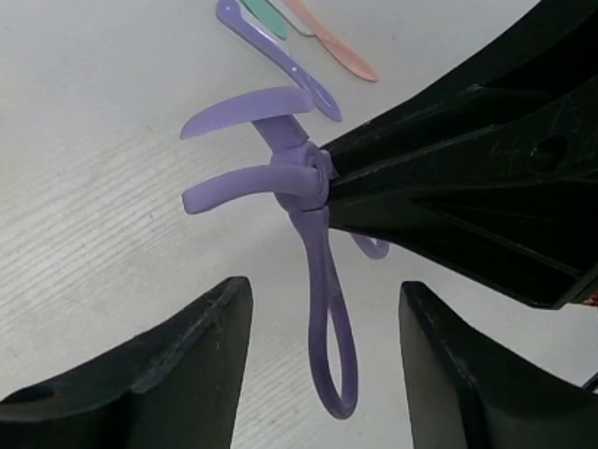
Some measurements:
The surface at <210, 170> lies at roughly 35.2 centimeters from the camera.
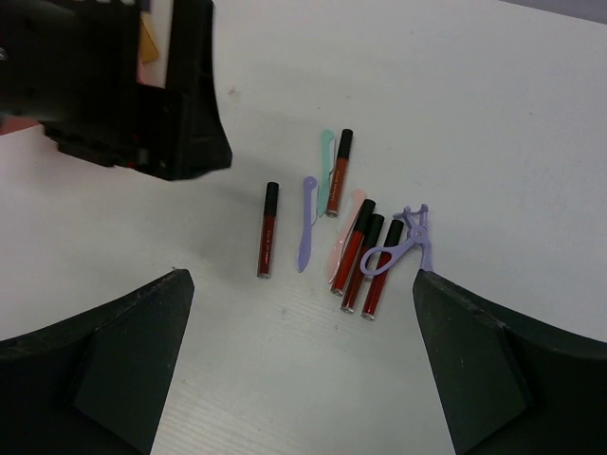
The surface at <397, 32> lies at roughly 47.5 centimeters from the camera.
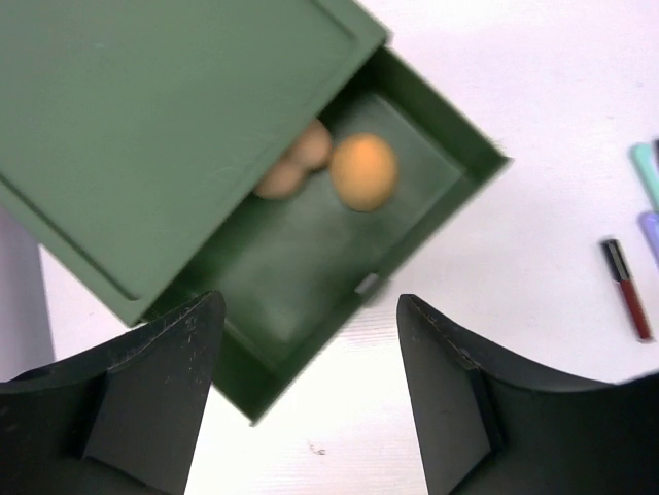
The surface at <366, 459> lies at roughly 41.8 centimeters from the camera.
